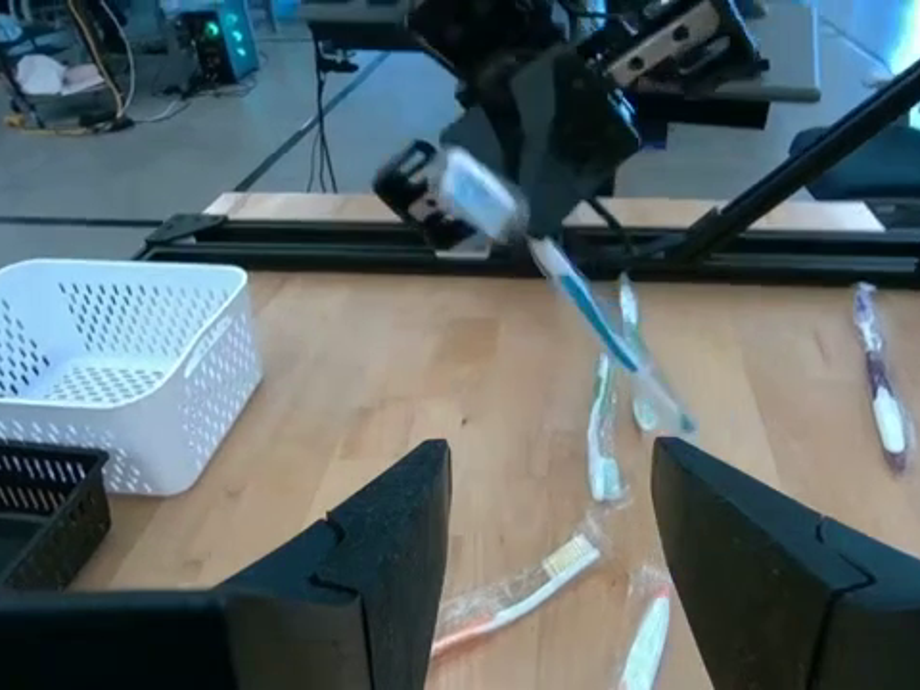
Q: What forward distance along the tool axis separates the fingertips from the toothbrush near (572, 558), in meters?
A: About 0.175m
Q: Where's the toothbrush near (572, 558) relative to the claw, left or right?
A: Right
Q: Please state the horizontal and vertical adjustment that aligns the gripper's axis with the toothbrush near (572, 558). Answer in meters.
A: Right 0.033m, down 0.160m
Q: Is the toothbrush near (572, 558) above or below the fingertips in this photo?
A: Below
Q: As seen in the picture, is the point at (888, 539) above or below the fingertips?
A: Below
